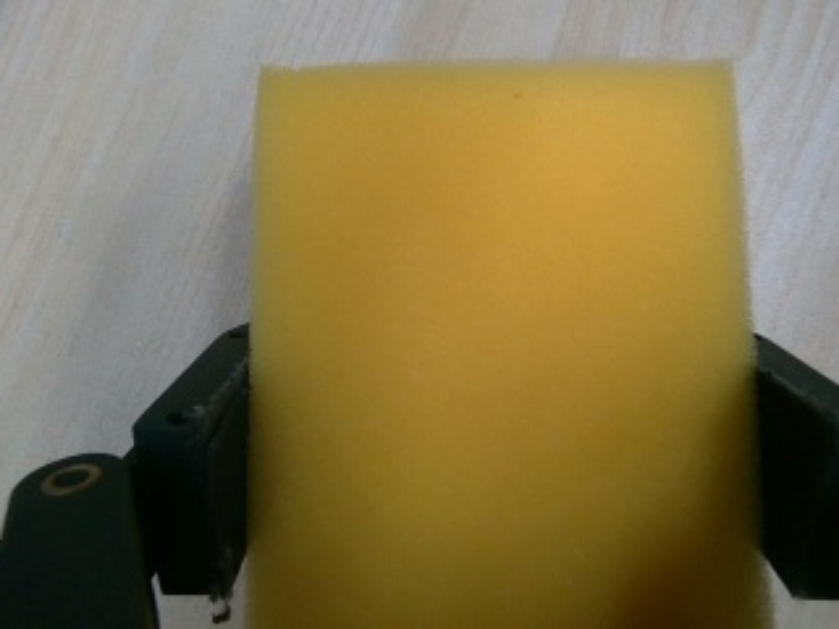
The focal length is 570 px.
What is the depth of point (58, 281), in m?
0.11
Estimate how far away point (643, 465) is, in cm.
7.4
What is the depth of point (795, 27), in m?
0.12
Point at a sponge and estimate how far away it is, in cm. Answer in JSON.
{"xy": [496, 328], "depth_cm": 7.4}
